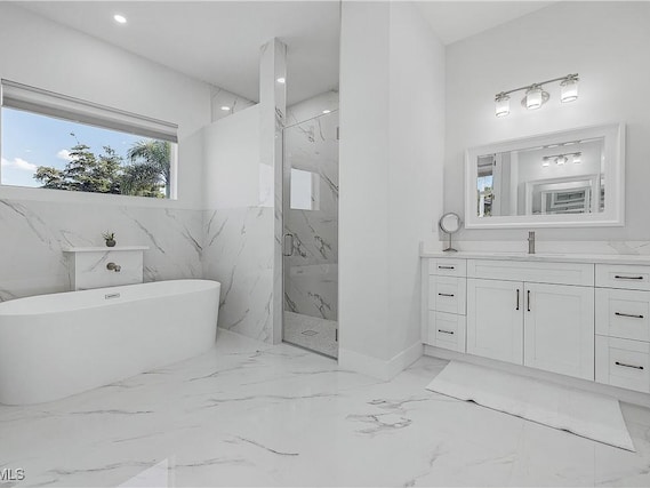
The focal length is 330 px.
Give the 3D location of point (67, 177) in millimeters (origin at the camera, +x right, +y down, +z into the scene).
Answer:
(-2363, -607, 2900)

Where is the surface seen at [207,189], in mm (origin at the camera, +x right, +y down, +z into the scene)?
(-1392, -644, 3793)

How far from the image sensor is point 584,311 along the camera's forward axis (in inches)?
84.5

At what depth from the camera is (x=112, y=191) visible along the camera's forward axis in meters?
3.17

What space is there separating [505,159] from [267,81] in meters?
2.26

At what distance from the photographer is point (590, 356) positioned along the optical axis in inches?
83.5

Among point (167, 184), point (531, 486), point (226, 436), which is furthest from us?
point (167, 184)

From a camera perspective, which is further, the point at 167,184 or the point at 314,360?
the point at 167,184

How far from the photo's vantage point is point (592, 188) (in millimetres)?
2536

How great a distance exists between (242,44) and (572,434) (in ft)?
12.5

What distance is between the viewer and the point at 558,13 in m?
2.66

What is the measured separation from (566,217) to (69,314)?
3582 mm

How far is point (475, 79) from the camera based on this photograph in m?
3.02

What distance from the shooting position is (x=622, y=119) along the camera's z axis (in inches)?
95.4

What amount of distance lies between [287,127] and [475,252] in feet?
6.98

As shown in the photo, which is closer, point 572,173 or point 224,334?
point 572,173

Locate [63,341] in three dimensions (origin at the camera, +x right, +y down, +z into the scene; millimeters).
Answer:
(-1630, 604, 1964)

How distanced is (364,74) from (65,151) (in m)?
2.76

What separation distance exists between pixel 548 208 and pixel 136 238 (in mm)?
3734

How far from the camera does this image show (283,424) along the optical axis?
5.73ft

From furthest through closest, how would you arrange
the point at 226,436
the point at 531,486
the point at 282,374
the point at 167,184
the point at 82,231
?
the point at 167,184, the point at 82,231, the point at 282,374, the point at 226,436, the point at 531,486

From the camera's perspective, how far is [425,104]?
110 inches

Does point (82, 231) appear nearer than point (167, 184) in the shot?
Yes
